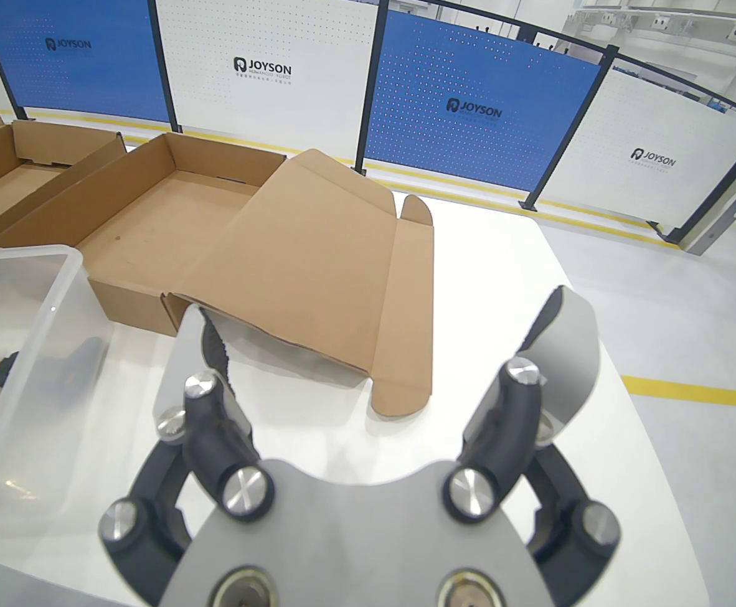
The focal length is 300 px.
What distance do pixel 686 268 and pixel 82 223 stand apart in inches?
133.32

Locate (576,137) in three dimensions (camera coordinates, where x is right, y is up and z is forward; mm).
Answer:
(1508, 1190, 2048)

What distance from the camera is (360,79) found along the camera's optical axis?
1947 millimetres

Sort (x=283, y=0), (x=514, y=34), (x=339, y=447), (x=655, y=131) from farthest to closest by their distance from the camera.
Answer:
(x=655, y=131)
(x=514, y=34)
(x=283, y=0)
(x=339, y=447)

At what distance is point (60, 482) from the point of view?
208mm

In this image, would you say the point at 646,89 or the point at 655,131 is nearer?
the point at 646,89

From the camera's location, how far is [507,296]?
1.417 ft

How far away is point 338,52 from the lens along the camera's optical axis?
1.836 metres

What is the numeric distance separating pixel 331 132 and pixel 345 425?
243.4cm

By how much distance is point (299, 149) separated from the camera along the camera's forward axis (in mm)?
2345

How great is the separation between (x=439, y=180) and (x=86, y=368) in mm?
2605

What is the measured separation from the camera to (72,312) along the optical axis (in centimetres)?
22.6

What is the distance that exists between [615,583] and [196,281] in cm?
44.4

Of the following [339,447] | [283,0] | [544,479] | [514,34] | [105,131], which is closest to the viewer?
[544,479]

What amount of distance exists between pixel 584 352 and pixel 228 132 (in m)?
2.837

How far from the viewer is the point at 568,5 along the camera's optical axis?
2.084 m

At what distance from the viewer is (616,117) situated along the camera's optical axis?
6.274 feet

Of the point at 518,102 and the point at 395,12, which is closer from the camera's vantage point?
the point at 395,12

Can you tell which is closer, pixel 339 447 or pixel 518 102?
pixel 339 447

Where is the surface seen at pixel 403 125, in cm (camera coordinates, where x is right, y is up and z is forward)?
(26.9, 132.2, 214.7)

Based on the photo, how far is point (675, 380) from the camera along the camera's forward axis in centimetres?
141.4

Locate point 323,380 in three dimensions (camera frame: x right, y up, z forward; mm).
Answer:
(-45, -77, 304)

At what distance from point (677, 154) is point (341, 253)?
301.7 centimetres
